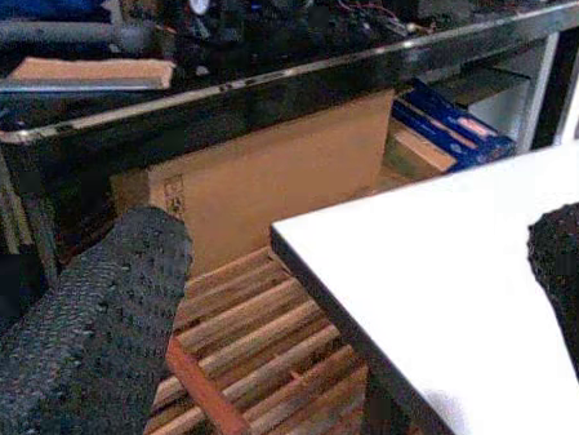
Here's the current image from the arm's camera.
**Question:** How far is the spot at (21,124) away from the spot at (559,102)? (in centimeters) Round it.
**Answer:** 127

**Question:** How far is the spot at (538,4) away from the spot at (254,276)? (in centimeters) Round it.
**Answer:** 84

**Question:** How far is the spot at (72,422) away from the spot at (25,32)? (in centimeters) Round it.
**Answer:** 65

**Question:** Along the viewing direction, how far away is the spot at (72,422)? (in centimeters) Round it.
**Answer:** 6

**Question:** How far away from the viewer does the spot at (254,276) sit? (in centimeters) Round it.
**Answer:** 63

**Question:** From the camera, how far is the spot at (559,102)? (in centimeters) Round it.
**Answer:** 130

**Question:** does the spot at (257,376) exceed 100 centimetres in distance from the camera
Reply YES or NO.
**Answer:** NO

